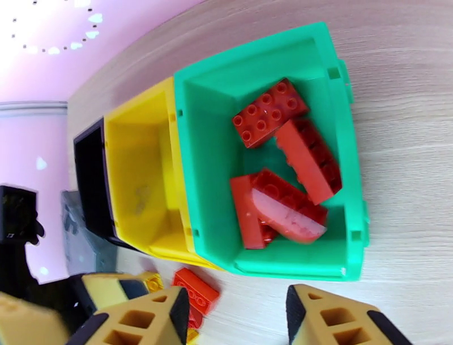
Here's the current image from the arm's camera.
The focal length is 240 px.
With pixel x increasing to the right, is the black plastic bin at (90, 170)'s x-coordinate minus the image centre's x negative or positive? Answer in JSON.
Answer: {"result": "negative"}
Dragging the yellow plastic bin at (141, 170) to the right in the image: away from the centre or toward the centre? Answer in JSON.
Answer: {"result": "toward the centre"}
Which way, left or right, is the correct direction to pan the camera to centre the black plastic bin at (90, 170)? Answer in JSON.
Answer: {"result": "left"}
